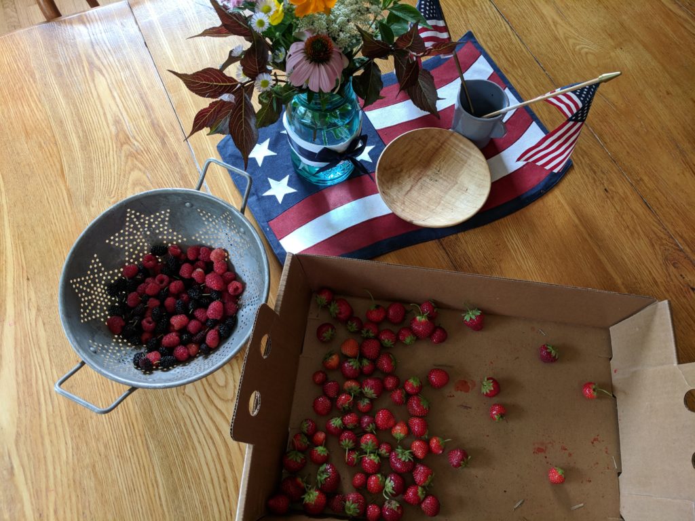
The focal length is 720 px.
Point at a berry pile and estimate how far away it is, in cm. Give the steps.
Position in the image: (174, 304)
Edge pixels: (116, 335), (233, 271)
Size in the image = sqrt((233 - 116)^2 + (335 - 271)^2) = 133 px
Actual size: about 17.0 cm
Distance = focal length * actual size / size in the image = 720 * 17.0 / 133 = 92.0 cm
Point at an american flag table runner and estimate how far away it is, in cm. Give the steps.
Position in the image: (359, 196)
Edge pixels: (254, 215), (540, 123)
Size in the image = sqrt((540 - 254)^2 + (215 - 123)^2) = 300 px
Actual size: about 41.5 cm
Distance = focal length * actual size / size in the image = 720 * 41.5 / 300 = 99.6 cm
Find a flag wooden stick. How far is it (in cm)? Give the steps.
Position in the image: (556, 93)
Edge pixels: (482, 116), (621, 73)
Size in the image = sqrt((621 - 482)^2 + (116 - 73)^2) = 145 px
Actual size: about 16.6 cm
Distance = focal length * actual size / size in the image = 720 * 16.6 / 145 = 82.4 cm
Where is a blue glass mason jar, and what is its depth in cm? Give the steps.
Position in the image: (322, 132)
Edge pixels: (311, 182), (345, 82)
Size in the image = sqrt((345 - 311)^2 + (182 - 82)^2) = 106 px
Actual size: about 13.1 cm
Distance = focal length * actual size / size in the image = 720 * 13.1 / 106 = 89.0 cm
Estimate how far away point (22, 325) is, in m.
0.94
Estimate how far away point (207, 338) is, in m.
0.88
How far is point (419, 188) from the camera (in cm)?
96.6
